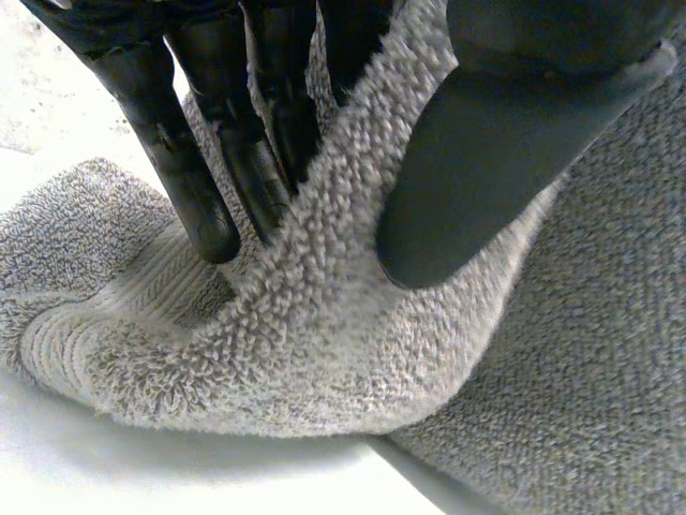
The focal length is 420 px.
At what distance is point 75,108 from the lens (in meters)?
0.550

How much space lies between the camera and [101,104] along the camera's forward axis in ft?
1.859

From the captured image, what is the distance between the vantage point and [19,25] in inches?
19.14

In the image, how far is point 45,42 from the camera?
0.506m

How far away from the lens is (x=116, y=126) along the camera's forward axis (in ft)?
1.928
